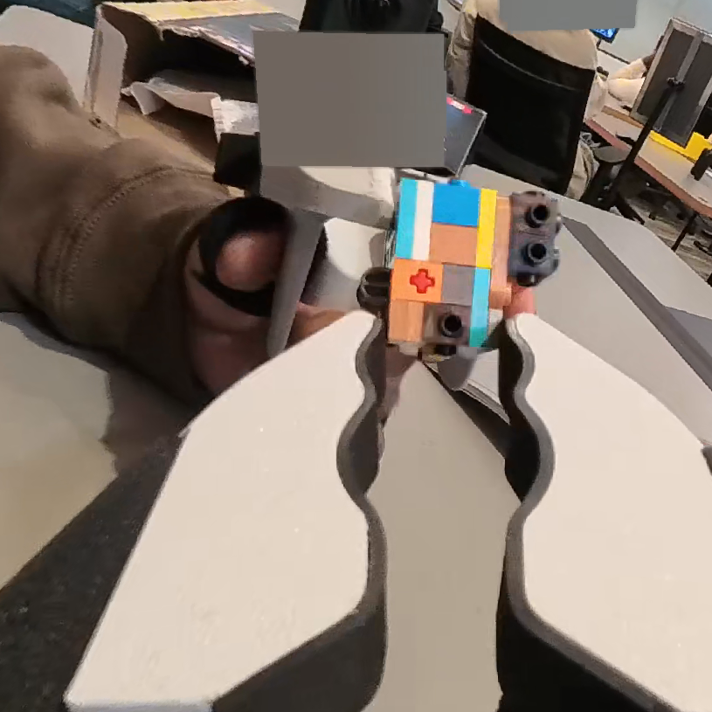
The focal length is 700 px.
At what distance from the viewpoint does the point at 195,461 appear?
0.307 ft

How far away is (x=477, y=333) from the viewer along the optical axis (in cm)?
13.7

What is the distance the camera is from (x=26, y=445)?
0.27 m

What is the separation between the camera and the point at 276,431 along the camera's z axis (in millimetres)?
98

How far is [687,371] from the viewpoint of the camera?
1.807 feet

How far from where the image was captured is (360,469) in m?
0.10

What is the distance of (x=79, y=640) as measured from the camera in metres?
0.07

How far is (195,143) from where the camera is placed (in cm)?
54.5
